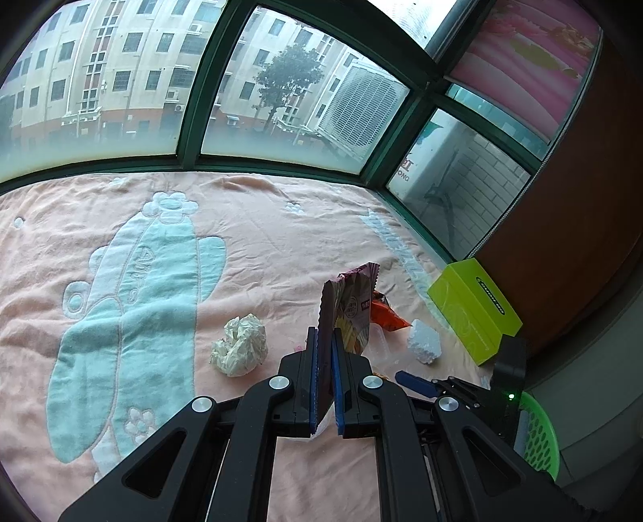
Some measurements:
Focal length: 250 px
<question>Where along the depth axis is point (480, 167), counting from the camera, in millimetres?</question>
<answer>988 millimetres.</answer>
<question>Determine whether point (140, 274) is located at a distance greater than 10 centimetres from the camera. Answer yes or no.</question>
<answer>Yes.</answer>
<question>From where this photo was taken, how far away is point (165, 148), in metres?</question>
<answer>0.411 metres.</answer>
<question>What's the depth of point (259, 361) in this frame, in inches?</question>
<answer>8.7 inches.</answer>
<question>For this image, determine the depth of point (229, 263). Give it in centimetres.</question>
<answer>33.4 centimetres.</answer>
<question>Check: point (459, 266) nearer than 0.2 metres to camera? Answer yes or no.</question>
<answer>No.</answer>
